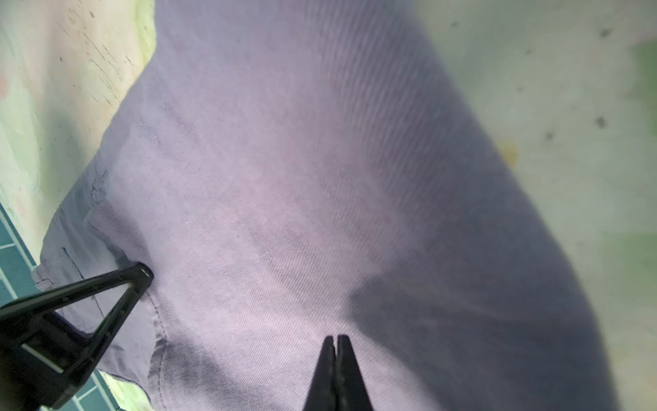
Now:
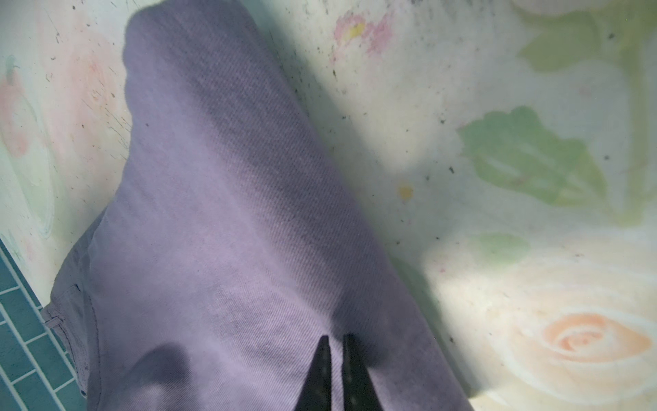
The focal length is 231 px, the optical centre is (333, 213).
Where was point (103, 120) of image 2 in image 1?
[82, 50]
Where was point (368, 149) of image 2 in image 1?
[451, 86]
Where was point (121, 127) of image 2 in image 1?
[103, 60]
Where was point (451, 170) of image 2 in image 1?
[600, 122]
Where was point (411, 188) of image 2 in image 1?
[515, 151]
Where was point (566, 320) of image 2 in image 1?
out of view
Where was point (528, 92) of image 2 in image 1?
out of view
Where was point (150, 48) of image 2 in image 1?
out of view
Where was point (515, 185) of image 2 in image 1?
out of view
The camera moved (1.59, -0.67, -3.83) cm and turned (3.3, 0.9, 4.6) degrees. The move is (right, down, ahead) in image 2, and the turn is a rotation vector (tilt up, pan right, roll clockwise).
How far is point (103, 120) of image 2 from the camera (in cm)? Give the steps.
Same point in image 1: (82, 50)
Lens distortion: small, but non-square pixels can throw off triangulation
Estimated depth ≈ 21.0 cm
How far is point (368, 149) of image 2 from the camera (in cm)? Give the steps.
Same point in image 1: (451, 86)
Lens distortion: small, but non-square pixels can throw off triangulation
Estimated depth ≈ 11.5 cm
